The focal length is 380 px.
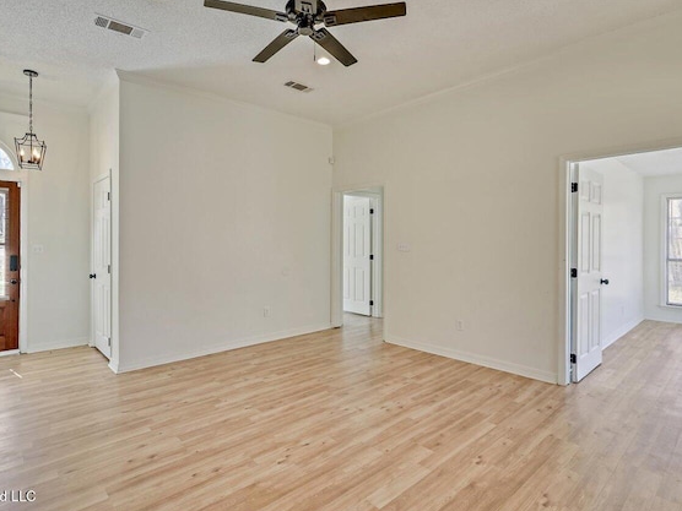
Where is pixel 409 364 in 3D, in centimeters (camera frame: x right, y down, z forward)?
(77, 125, 440)

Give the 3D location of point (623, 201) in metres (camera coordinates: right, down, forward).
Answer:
(4.22, -0.81, 5.94)

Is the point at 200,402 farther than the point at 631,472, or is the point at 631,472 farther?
the point at 200,402

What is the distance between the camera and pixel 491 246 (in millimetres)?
4311

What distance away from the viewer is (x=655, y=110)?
10.7ft

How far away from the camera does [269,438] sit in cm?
273

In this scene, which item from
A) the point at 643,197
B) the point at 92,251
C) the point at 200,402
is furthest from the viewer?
the point at 643,197

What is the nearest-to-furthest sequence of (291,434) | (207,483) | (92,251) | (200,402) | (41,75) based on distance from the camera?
1. (207,483)
2. (291,434)
3. (200,402)
4. (41,75)
5. (92,251)

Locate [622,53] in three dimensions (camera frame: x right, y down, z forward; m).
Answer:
(2.41, -1.74, 3.41)

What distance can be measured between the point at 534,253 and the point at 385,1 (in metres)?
2.73

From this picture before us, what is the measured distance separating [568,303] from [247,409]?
3.19 meters

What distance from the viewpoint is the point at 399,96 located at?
4.79m

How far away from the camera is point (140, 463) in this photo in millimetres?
2370

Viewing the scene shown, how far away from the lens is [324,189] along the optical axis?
19.9 feet

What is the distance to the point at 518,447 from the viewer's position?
8.75ft

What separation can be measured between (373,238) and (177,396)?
182 inches

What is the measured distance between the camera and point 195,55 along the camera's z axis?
12.0 feet

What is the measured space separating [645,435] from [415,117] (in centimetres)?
395

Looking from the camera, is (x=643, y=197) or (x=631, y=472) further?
(x=643, y=197)

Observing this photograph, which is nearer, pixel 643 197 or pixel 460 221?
pixel 460 221

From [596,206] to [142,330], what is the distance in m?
5.22

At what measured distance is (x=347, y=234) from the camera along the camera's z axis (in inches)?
300

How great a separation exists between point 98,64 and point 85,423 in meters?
3.43
